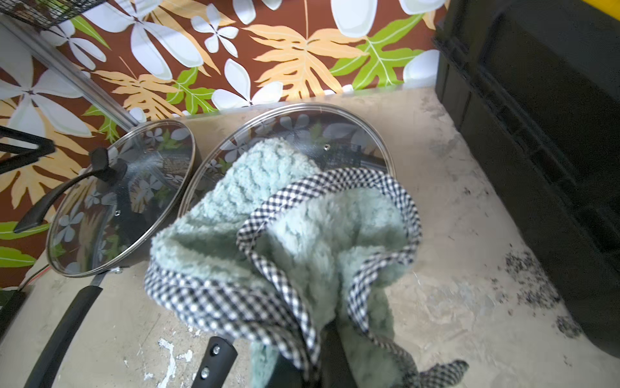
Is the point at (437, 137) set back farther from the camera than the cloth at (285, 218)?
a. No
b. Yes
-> b
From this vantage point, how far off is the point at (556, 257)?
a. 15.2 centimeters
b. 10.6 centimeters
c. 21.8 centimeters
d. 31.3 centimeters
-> c
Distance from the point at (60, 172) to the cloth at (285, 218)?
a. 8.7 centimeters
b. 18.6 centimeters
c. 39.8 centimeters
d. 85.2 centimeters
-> d
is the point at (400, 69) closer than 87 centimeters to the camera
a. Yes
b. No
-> a
